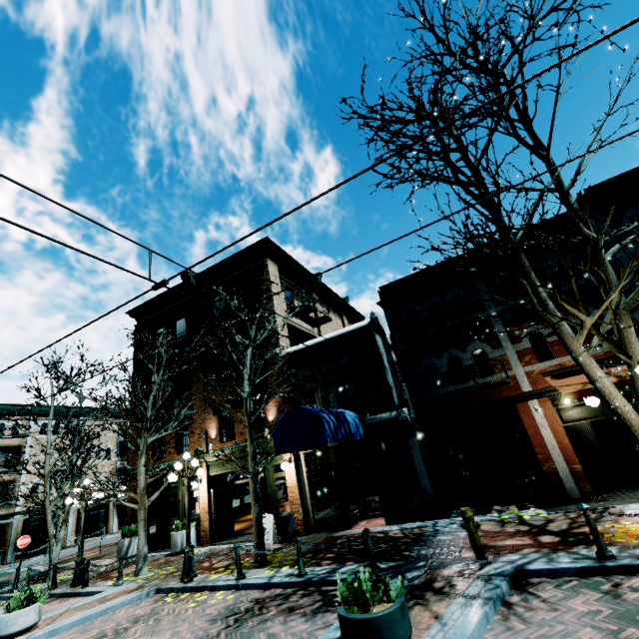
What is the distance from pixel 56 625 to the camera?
323 inches

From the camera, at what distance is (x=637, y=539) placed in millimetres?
6348

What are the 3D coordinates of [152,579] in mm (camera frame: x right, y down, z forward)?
(-5635, 8764, 10766)

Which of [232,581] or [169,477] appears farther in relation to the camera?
[169,477]

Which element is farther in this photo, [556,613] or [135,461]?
[135,461]

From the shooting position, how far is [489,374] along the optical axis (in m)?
12.5

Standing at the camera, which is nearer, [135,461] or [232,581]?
[232,581]

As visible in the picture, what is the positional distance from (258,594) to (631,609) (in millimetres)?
7355

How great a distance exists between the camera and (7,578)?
58.7 feet

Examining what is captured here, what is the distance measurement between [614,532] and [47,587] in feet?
63.3

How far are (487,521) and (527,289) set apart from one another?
7.13 m

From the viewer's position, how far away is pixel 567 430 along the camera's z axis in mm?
10961

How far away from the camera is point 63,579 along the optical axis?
13711 mm

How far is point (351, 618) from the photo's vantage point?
4395mm

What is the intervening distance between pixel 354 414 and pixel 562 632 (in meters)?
8.39

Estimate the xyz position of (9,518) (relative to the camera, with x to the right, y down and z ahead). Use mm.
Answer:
(-24546, 15771, 25297)

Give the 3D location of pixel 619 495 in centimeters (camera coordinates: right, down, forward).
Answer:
(875, 514, 931)

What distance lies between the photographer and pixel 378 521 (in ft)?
40.9

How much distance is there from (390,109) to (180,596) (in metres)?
16.7

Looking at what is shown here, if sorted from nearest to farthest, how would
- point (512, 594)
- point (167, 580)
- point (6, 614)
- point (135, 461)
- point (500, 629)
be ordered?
point (500, 629)
point (512, 594)
point (6, 614)
point (167, 580)
point (135, 461)

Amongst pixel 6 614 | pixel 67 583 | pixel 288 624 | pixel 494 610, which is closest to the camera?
pixel 494 610

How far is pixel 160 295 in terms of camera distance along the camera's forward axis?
2031cm

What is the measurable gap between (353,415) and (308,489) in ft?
13.0
